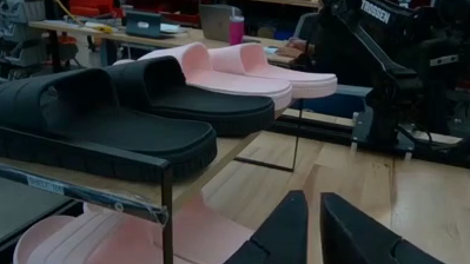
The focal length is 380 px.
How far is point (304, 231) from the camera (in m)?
0.08
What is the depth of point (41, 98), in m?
0.28
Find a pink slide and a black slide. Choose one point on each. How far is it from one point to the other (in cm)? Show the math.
Pink slide: pixel (238, 59), depth ~ 54.5 cm
Black slide: pixel (154, 93), depth ~ 39.4 cm
Gap across the image ~ 9.9 cm
Depth gap = 54.5 - 39.4 = 15.1 cm
Total distance = sqrt(gap across the image**2 + depth gap**2) = sqrt(9.9**2 + 15.1**2) = 18.1 cm
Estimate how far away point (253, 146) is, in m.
0.76
